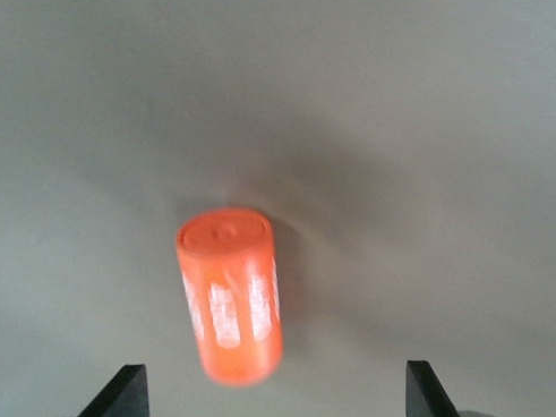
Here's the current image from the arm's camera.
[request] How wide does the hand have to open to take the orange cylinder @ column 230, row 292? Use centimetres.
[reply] 4.4cm.
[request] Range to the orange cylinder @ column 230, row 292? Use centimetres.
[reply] 20.6cm.
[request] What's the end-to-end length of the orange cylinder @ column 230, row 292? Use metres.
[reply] 0.093m.
